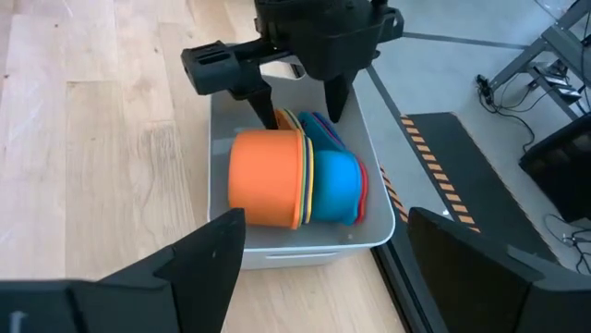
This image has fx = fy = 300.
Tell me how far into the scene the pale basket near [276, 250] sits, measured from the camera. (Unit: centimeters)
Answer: 20.0 cm
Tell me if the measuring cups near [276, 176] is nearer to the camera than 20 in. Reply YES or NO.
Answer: YES
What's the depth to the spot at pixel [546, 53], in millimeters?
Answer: 2032 mm
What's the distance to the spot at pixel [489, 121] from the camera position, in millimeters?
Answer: 2010 mm
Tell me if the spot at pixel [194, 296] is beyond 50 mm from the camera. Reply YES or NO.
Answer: YES
